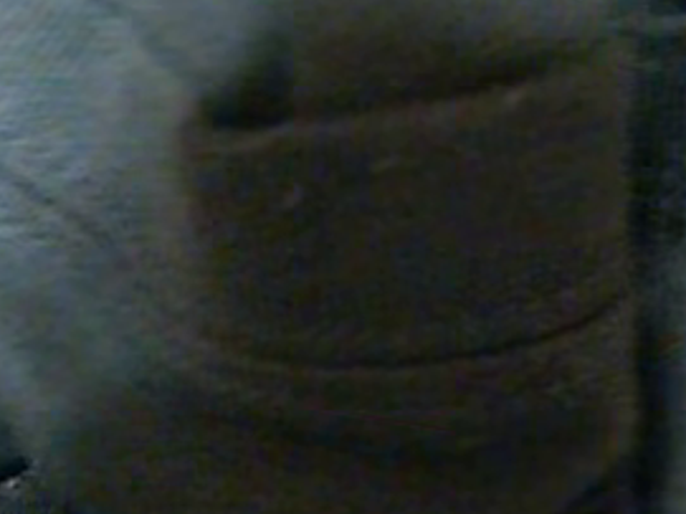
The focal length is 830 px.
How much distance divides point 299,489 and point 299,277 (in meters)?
0.025

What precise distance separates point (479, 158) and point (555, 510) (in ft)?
0.133

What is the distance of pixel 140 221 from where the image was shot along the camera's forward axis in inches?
4.06

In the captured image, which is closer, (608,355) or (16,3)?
(608,355)

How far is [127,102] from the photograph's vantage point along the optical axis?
0.104 meters

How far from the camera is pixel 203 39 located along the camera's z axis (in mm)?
101

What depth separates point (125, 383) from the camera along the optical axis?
0.342 feet

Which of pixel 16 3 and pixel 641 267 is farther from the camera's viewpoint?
pixel 16 3

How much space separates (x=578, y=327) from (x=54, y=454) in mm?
66

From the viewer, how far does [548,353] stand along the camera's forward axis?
8.9cm

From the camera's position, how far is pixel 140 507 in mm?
103

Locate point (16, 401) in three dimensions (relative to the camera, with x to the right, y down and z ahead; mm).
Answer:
(-40, 18, 111)

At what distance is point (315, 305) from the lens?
96 millimetres

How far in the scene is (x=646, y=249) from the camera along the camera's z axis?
0.288 ft

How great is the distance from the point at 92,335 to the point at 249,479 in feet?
0.087

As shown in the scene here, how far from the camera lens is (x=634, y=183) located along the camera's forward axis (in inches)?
3.45

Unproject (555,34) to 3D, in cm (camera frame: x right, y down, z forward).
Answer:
(2.3, -2.5, 8.8)

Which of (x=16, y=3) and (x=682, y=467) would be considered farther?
(x=16, y=3)

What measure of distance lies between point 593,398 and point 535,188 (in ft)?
0.080

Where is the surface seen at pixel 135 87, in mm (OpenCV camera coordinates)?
(-25, -21, 104)

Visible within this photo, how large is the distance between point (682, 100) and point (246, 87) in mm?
50
